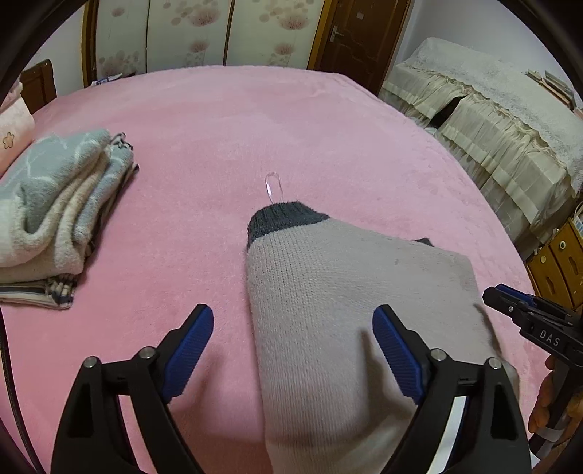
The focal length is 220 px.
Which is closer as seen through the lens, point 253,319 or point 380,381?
point 380,381

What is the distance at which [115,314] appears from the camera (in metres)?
0.15

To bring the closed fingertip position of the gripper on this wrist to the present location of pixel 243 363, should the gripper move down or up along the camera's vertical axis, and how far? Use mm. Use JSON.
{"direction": "down", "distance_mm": 52}

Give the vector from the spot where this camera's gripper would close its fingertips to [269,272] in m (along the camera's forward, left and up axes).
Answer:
(0.024, 0.015, 0.017)

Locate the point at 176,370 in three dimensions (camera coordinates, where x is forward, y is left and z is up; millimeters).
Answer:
(65, 42, -46)

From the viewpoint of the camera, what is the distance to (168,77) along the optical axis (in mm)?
694

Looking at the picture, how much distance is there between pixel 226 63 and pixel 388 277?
200.7cm

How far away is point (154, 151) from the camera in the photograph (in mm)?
301

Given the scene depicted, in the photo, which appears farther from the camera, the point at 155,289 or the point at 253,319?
the point at 155,289

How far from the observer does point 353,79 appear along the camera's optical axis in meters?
2.06

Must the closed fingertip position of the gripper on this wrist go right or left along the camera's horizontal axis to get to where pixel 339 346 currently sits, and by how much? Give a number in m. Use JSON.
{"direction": "right", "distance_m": 0.029}

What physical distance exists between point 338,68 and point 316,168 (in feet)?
8.46

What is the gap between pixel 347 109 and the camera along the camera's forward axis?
55.8cm

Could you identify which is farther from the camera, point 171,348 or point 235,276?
point 235,276

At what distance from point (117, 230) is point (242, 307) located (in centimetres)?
17.8

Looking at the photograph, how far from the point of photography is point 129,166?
9.37 inches

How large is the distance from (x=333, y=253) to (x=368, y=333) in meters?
0.07

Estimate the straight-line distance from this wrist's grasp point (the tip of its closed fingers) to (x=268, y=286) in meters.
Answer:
0.03

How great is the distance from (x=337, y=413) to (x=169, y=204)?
264 mm

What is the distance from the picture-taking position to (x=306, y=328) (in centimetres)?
12.7

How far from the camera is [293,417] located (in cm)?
9.7

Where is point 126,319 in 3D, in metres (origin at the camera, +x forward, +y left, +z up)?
(0.154, 0.149, -0.066)

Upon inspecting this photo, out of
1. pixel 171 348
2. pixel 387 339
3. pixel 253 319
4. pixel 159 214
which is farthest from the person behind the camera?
pixel 159 214

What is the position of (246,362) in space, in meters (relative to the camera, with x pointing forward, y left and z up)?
(0.149, 0.033, -0.087)

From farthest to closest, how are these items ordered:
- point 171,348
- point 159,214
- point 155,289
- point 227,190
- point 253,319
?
point 227,190 → point 159,214 → point 155,289 → point 253,319 → point 171,348

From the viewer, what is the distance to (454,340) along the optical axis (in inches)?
5.69

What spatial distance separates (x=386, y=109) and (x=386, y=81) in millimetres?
1137
